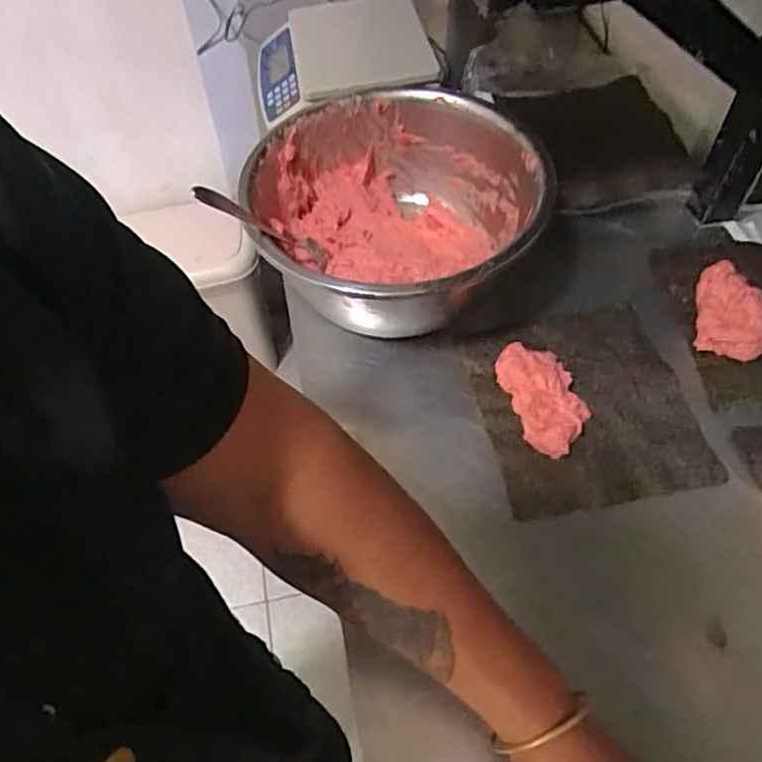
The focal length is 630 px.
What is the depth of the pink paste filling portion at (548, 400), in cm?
57.7
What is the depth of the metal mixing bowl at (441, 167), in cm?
65.4
